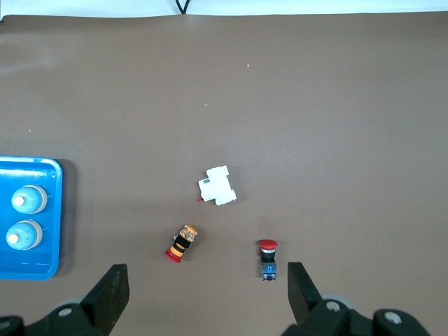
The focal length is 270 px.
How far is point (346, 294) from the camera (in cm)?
58.9
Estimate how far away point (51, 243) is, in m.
0.600
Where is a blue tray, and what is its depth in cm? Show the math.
Location: (38, 262)
Edge pixels: (31, 157), (31, 279)
Span in the image = 279 − 157 = 122 px
Physical span ≈ 26.1 cm
Depth = focal length × physical span ÷ span in the image = 270 × 26.1 ÷ 122 = 57.8 cm
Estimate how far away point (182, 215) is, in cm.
59.9
